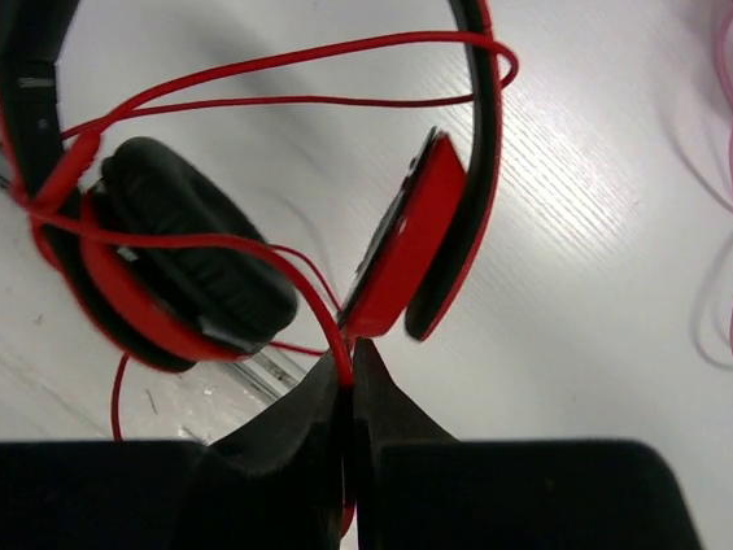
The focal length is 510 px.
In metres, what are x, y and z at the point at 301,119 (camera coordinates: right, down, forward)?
(-0.041, -0.098, 0.327)

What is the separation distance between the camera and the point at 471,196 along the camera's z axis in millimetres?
172

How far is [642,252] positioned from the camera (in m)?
0.356

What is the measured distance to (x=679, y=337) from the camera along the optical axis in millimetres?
368

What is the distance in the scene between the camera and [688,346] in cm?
37.0

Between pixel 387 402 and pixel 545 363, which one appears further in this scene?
pixel 545 363

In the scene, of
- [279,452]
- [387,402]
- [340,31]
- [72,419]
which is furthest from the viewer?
[72,419]

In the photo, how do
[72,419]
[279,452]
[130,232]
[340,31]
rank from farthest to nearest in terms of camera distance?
[72,419] → [340,31] → [130,232] → [279,452]

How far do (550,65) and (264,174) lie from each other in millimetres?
198

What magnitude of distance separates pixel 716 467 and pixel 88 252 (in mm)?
452

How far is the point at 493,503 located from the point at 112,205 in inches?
7.11

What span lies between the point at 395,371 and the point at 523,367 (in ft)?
0.303

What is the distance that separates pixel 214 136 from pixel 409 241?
20.4 cm

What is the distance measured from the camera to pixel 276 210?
335 millimetres

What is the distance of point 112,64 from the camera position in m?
0.314

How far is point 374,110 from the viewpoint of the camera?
32.9 cm

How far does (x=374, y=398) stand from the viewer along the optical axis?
0.314 ft

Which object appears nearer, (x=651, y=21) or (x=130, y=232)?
(x=130, y=232)

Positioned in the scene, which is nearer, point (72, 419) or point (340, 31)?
point (340, 31)

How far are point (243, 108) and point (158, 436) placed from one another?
0.750ft

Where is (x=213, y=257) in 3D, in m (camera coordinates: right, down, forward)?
(-0.054, -0.006, 0.181)

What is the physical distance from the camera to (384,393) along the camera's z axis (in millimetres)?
99

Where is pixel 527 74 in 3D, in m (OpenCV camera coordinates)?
(0.104, -0.130, 0.332)
